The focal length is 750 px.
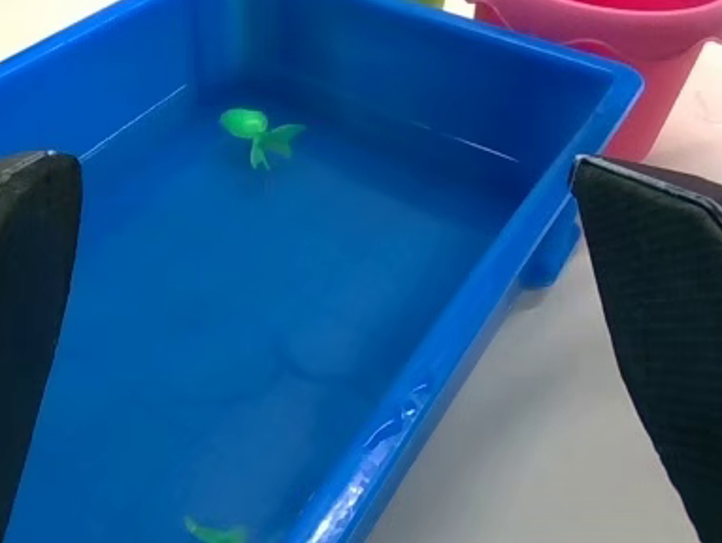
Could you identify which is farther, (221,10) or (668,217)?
(221,10)

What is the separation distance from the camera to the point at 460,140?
0.305 meters

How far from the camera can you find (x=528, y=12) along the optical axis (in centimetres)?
27.9

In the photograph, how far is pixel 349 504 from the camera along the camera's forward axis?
13.4cm

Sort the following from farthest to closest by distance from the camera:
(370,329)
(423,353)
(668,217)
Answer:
(370,329) > (423,353) > (668,217)

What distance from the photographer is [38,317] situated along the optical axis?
0.251ft

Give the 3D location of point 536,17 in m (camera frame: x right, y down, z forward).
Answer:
(0.066, -0.096, 0.279)

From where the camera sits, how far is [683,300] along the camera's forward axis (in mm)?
78

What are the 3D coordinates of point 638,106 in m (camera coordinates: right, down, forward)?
(0.109, -0.066, 0.298)

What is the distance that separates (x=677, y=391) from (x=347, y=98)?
10.32 inches

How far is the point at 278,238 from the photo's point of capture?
0.280 metres

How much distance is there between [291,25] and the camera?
0.316m

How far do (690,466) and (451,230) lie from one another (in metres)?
0.213

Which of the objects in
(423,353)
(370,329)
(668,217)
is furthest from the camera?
(370,329)

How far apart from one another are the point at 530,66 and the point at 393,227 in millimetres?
79

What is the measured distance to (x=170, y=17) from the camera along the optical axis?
0.301m

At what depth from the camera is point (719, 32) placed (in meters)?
0.282

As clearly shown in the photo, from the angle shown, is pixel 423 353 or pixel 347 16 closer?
pixel 423 353

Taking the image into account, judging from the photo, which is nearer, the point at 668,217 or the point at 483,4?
the point at 668,217

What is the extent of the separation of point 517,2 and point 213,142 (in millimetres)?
140

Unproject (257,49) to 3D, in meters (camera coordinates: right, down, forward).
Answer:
(-0.048, -0.102, 0.331)

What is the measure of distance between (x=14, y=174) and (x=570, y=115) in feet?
0.775

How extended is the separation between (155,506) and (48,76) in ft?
0.519
